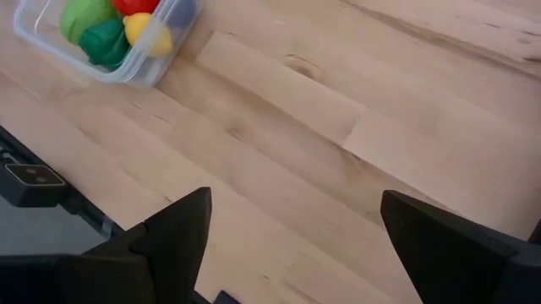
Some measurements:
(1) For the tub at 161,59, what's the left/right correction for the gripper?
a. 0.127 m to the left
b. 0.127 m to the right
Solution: a.
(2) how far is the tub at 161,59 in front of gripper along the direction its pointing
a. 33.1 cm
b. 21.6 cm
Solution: b.
